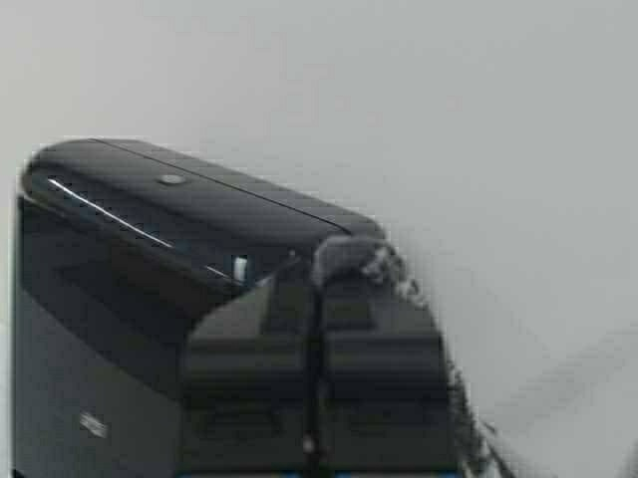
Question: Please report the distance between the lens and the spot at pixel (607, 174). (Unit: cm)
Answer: 36.0 centimetres.

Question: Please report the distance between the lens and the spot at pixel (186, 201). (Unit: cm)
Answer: 37.4 centimetres.

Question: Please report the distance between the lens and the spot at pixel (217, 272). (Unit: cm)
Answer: 32.7 centimetres.

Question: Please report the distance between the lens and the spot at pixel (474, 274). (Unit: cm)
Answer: 41.4 centimetres.

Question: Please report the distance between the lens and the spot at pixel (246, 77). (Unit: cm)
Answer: 47.6 centimetres.

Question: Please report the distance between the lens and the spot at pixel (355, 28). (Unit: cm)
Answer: 42.2 centimetres.

